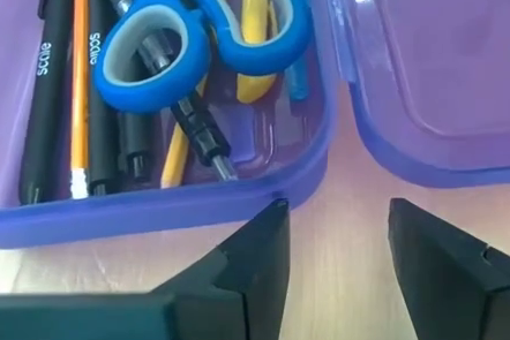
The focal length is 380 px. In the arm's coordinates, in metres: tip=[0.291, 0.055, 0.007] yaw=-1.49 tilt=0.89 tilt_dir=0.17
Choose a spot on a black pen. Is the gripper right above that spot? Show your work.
Black pen: at (40, 157)
Spot straight below the gripper: (346, 238)
Offset right in the picture ~ -0.114 m
Offset up in the picture ~ 0.030 m
Picture right, in the arm's axes = (cos(yaw), sin(yaw)) = (cos(-1.49), sin(-1.49)) = (0.081, -0.997)
Picture up, in the arm's axes = (-sin(yaw), cos(yaw)) = (0.997, 0.081)
Move = offset right * picture right + offset up * picture up = -0.114 * (0.081, -0.997) + 0.030 * (0.997, 0.081) = (0.021, 0.116) m
New position = tip + move = (0.291, 0.055) + (0.021, 0.116) = (0.312, 0.171) m
Length of the move = sqrt(0.021**2 + 0.116**2) = 0.118 m
Lined up (within 0.02 m)? 0.118 >= 0.02, so no
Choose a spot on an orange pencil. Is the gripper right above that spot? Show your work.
Orange pencil: at (80, 129)
Spot straight below the gripper: (346, 238)
Offset right in the picture ~ -0.099 m
Offset up in the picture ~ 0.041 m
Picture right, in the arm's axes = (cos(yaw), sin(yaw)) = (cos(-1.49), sin(-1.49)) = (0.081, -0.997)
Picture up, in the arm's axes = (-sin(yaw), cos(yaw)) = (0.997, 0.081)
Move = offset right * picture right + offset up * picture up = -0.099 * (0.081, -0.997) + 0.041 * (0.997, 0.081) = (0.033, 0.102) m
New position = tip + move = (0.291, 0.055) + (0.033, 0.102) = (0.324, 0.157) m
Length of the move = sqrt(0.033**2 + 0.102**2) = 0.107 m
Lined up (within 0.02 m)? 0.107 >= 0.02, so no
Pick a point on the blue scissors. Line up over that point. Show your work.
Blue scissors: at (254, 62)
Spot straight below the gripper: (346, 238)
Offset right in the picture ~ -0.027 m
Offset up in the picture ~ 0.047 m
Picture right, in the arm's axes = (cos(yaw), sin(yaw)) = (cos(-1.49), sin(-1.49)) = (0.081, -0.997)
Picture up, in the arm's axes = (-sin(yaw), cos(yaw)) = (0.997, 0.081)
Move = offset right * picture right + offset up * picture up = -0.027 * (0.081, -0.997) + 0.047 * (0.997, 0.081) = (0.045, 0.031) m
New position = tip + move = (0.291, 0.055) + (0.045, 0.031) = (0.336, 0.086) m
Length of the move = sqrt(0.045**2 + 0.031**2) = 0.055 m
Lined up to begin with (within 0.02 m)? 0.055 >= 0.02, so no
